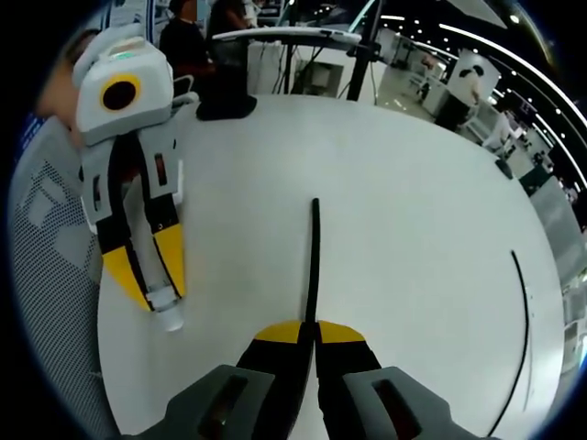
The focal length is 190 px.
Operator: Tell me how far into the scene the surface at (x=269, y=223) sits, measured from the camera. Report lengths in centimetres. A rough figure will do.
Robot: 16 centimetres, roughly.
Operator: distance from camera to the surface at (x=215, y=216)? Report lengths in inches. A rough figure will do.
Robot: Roughly 6 inches.
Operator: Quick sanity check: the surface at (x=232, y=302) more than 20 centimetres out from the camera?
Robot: no
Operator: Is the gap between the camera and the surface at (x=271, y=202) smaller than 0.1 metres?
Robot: no
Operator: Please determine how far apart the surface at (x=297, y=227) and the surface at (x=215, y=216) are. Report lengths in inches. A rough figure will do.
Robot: It comes to 3 inches.
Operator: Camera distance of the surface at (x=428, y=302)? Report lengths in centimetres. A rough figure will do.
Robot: Approximately 14 centimetres.
